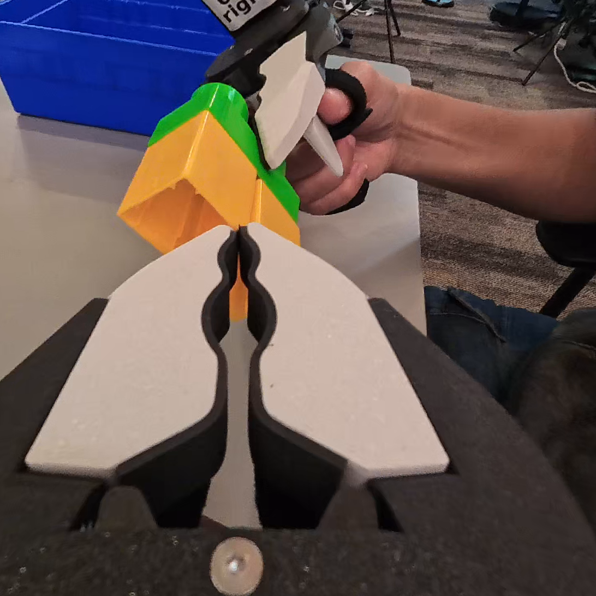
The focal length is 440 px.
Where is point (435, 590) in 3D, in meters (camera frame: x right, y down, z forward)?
(0.014, 0.031, 0.052)

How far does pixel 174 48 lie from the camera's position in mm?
367

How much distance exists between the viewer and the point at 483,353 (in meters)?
0.474

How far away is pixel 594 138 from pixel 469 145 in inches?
4.64

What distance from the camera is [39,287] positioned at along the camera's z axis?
30.4cm

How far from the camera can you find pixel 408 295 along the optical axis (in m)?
0.358

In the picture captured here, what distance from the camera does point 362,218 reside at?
0.415m

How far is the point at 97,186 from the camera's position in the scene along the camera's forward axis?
388 mm

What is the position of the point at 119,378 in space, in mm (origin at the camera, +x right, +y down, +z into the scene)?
(-32, 13, 75)

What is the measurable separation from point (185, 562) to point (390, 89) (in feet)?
0.948

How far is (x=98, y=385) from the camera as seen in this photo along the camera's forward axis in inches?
2.88

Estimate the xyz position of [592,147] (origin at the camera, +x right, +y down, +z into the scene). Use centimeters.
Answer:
(25.0, -13.6, 40.7)

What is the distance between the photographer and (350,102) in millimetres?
218

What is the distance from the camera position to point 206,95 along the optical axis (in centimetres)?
15.6
